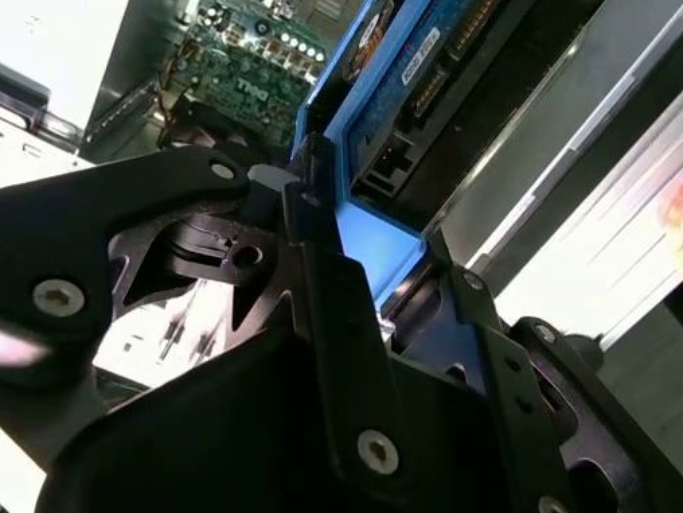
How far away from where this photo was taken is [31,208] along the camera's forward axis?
7.7cm

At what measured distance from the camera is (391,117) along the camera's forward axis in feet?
0.440

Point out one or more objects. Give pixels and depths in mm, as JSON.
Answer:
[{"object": "disk", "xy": [461, 30], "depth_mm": 120}]

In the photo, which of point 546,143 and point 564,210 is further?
point 546,143

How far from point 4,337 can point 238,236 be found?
56 millimetres

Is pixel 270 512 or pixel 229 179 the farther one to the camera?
pixel 229 179

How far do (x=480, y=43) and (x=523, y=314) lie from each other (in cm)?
48.2

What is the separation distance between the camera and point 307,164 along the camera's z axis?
0.141 m

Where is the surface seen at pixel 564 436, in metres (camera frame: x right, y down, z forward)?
(0.045, 0.036, 0.110)

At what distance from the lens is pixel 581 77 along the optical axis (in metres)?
0.335

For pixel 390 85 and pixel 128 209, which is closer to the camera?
pixel 128 209

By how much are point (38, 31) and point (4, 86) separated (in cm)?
3.7

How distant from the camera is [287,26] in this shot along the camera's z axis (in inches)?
15.37

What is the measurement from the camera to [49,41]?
0.859 ft

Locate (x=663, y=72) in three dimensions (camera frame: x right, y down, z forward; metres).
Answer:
(0.157, -0.090, 0.257)

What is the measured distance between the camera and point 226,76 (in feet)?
1.346

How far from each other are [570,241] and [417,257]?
425 mm

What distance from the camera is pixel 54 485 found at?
0.054 meters
